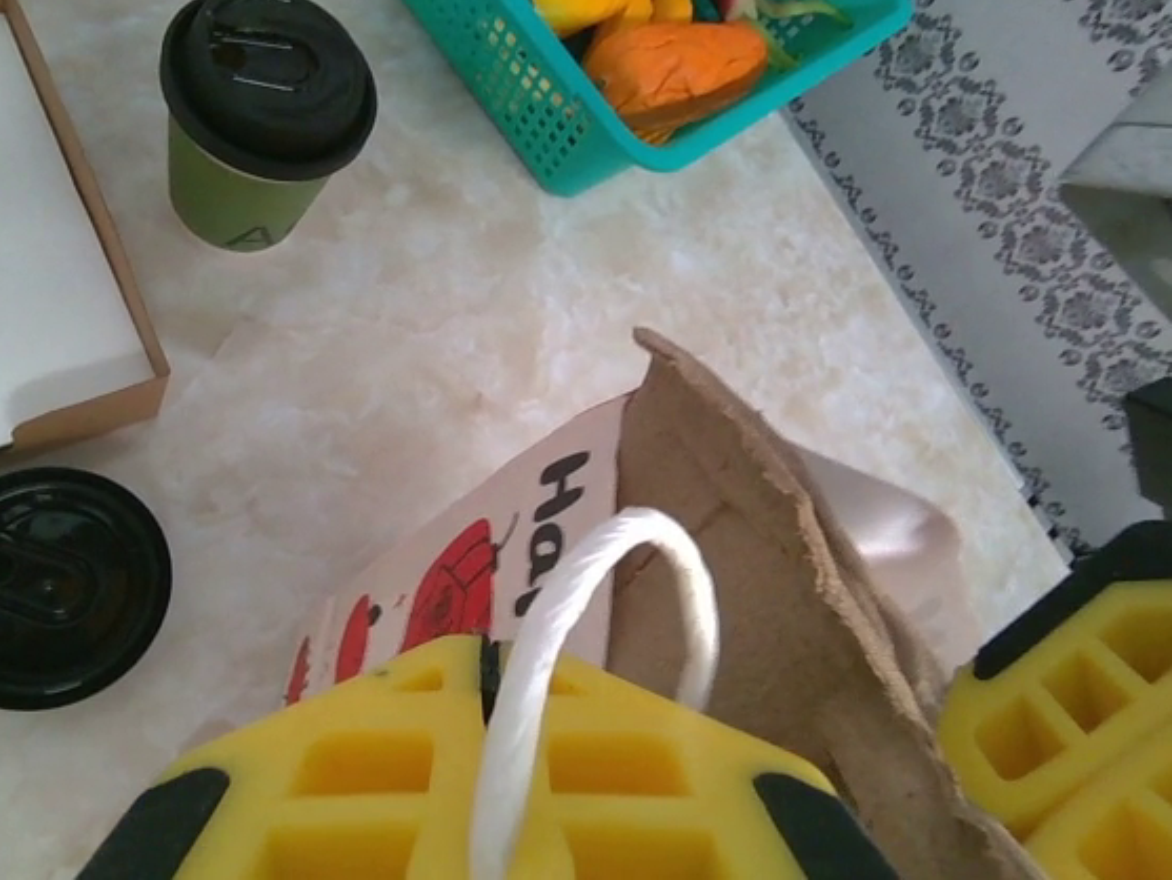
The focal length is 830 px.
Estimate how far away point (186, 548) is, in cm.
37.1
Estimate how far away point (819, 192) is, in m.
0.654
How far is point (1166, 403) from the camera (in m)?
0.143
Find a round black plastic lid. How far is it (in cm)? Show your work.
Pixel: (38, 594)
Edges: (38, 470), (38, 708)
Size in the image = 708 - 470 = 238 px
True size ≈ 8.8 cm
Depth = focal length × true size / size in the image = 830 × 8.8 / 238 = 30.7 cm
